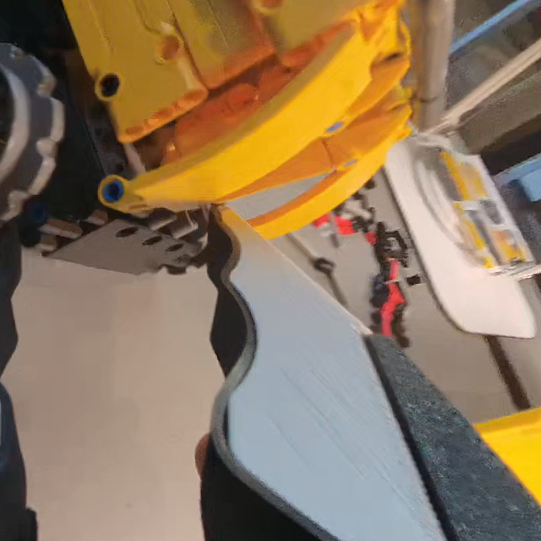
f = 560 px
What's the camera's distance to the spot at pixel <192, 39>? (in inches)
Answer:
4.6 in.
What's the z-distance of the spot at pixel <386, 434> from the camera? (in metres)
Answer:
0.082 m.
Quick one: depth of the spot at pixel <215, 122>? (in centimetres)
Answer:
12.0 cm.
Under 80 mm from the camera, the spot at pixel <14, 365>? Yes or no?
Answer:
No.
